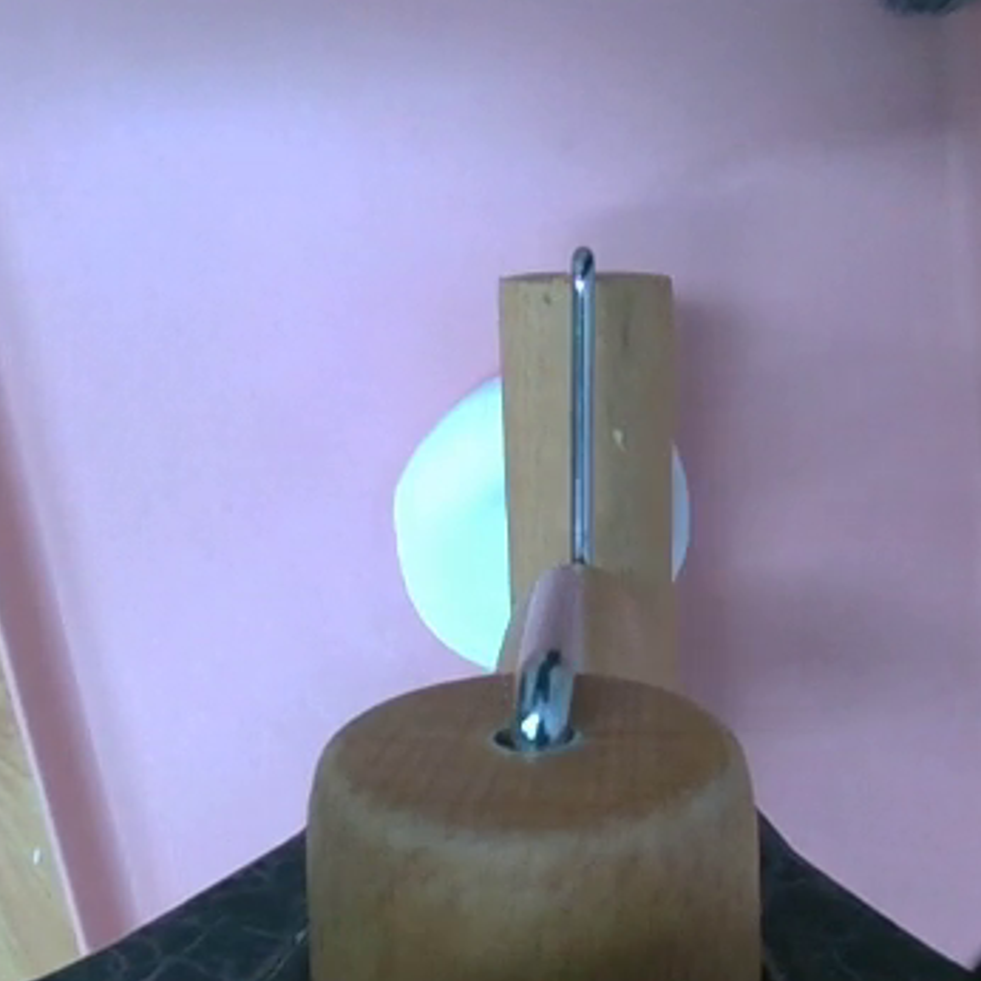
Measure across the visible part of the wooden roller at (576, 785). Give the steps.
True size ≈ 3.2 cm
Edge pixels: (314, 793), (748, 781)
Size in pixels = √((748 − 314)² + (793 − 781)²) = 434 px
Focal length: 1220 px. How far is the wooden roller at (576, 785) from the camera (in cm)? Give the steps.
Depth = focal length × true size ÷ size in pixels = 1220 × 3.2 ÷ 434 = 9.0 cm
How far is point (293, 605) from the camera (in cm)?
27.1
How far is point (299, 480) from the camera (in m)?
0.263
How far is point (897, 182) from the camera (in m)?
0.237
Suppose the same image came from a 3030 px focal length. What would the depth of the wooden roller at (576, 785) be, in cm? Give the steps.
Depth = focal length × true size ÷ size in pixels = 3030 × 3.2 ÷ 434 = 22.3 cm
